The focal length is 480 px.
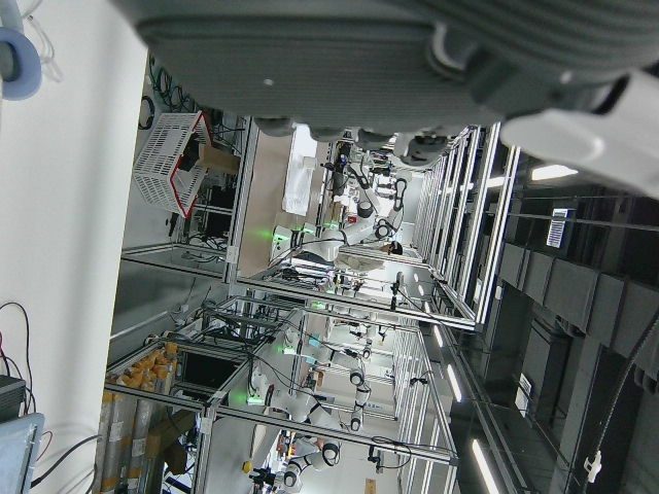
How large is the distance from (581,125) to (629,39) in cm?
2.4

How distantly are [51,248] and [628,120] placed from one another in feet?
3.373

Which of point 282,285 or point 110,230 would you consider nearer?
point 110,230

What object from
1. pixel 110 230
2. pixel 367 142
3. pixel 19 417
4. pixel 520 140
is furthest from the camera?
pixel 110 230

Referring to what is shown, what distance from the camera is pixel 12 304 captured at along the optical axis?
0.883 metres

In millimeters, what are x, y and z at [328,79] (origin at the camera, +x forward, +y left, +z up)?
(99, 0, 34)

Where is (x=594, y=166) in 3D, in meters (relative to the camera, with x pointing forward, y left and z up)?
(0.105, -0.058, 0.017)

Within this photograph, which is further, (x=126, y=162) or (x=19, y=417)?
(x=126, y=162)

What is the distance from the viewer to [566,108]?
0.301ft

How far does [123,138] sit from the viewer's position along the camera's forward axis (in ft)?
3.348

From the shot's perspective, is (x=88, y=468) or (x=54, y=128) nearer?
(x=54, y=128)

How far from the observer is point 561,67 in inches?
3.08

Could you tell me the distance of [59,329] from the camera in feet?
3.168

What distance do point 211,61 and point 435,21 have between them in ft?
0.154

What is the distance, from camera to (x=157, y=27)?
0.093m

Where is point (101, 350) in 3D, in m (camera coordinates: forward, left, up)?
(1.060, 0.512, -0.235)

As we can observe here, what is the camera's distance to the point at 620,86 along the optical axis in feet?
0.292

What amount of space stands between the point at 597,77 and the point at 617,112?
0.64 inches

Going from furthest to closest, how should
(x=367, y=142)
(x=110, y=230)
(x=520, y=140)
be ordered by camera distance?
(x=110, y=230)
(x=367, y=142)
(x=520, y=140)

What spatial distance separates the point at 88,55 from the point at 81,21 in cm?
6.0

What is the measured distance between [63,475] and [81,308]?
1.207ft

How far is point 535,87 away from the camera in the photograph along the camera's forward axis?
8.6cm

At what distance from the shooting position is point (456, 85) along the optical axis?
97 mm
